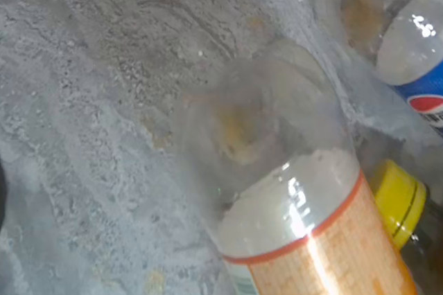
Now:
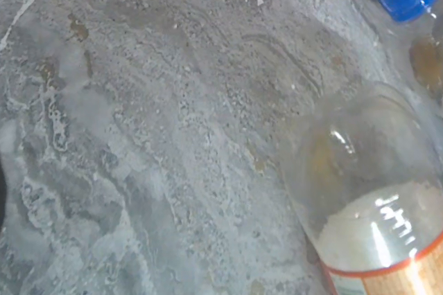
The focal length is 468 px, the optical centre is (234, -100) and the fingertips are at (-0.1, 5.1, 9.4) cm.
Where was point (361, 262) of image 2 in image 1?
[252, 246]
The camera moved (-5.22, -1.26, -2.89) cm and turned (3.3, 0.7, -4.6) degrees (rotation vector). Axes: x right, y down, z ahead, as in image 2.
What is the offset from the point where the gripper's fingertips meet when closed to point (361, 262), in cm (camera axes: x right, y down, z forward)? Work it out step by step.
Match in image 1: (252, 246)
Lens distortion: small
Without the rotation = (252, 246) rotated by (-3.3, -0.7, 4.6) degrees = (217, 290)
Shift in x = 217 - 361 = -144 px
Pixels from centre = 217 - 234 = -17 px
Depth = (focal length * move right - pixels from centre * move ahead) / shift = (468 * (-5.22) - (-17) * (-2.89)) / (-144) = (-2442.96 - 49.13) / (-144) = -2492.09 / (-144) = 17.3 cm
Right of the camera ≈ 4.7 cm
Down from the camera ≈ 12.5 cm
Offset = (right, down, depth) - fingertips = (4.7, 12.5, 17.3) - (-0.1, 5.1, 9.4) = (4.8, 7.4, 7.9) cm
Between the fingers? no
